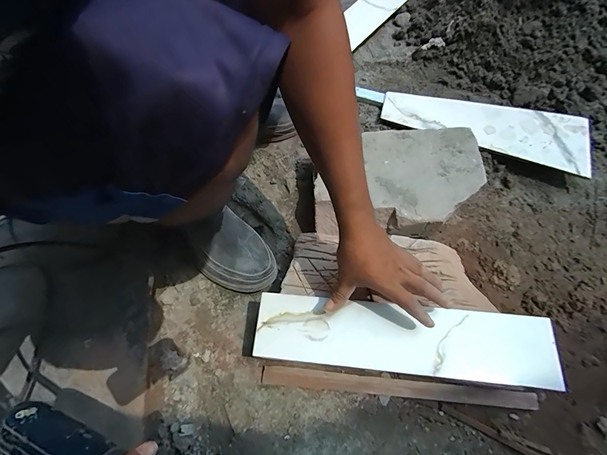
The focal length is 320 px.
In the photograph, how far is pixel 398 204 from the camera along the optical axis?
0.54m

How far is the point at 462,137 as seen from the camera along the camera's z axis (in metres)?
0.59

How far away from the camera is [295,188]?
2.177 feet

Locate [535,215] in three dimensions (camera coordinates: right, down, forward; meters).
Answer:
(0.436, -0.023, 0.607)

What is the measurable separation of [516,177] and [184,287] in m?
0.68

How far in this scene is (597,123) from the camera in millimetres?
686

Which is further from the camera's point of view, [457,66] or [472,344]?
[457,66]

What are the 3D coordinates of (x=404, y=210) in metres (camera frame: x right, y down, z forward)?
(0.166, -0.028, 0.531)

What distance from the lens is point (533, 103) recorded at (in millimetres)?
705

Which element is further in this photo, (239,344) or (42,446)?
(239,344)

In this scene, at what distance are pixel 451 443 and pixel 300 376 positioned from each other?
0.23 m

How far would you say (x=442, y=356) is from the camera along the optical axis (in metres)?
0.42

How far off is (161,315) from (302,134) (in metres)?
0.38

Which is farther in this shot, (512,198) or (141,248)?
(512,198)

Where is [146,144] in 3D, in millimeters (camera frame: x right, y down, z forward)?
(-92, -48, 189)

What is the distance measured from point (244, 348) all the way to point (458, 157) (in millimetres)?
491

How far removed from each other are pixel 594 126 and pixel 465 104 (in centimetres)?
27.1

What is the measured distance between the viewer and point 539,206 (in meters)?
0.62

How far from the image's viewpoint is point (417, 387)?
0.48 m

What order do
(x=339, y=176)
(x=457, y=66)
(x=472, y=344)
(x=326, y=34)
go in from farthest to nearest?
1. (x=457, y=66)
2. (x=472, y=344)
3. (x=339, y=176)
4. (x=326, y=34)

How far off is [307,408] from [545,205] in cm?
56.9

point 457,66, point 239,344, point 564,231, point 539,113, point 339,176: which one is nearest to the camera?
point 339,176

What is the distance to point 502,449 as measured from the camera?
0.45 m
